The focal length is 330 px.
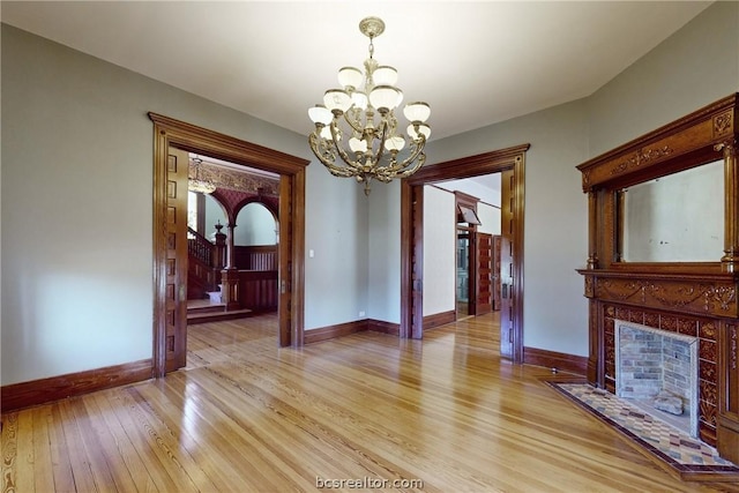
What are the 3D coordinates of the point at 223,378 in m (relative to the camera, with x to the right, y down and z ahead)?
(-1.51, 1.36, 3.43)

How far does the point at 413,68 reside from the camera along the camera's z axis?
319 centimetres

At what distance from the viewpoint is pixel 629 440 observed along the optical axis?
7.50ft

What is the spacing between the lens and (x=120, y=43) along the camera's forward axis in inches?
112

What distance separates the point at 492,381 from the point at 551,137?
289 cm

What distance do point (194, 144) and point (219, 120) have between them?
464mm

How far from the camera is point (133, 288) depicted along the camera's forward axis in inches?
129

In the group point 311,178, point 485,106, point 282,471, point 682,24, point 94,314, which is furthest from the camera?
point 311,178

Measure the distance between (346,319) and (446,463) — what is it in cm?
357

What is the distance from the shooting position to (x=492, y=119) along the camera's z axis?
432 centimetres

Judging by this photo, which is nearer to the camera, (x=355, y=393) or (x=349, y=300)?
(x=355, y=393)

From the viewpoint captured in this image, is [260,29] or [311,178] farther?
[311,178]

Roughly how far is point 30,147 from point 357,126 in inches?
106

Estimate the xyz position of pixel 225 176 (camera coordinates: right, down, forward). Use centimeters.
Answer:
(-307, -150, 708)

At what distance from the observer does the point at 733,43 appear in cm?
221

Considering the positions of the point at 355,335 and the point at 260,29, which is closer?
the point at 260,29

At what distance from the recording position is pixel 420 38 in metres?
2.74

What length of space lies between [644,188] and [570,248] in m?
0.99

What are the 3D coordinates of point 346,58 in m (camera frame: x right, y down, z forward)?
(-0.21, -1.72, 3.02)

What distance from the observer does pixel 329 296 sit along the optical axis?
5250 millimetres

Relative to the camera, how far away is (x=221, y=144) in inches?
156

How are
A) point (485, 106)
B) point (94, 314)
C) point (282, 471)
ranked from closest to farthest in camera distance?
point (282, 471) → point (94, 314) → point (485, 106)

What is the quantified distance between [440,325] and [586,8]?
506 cm
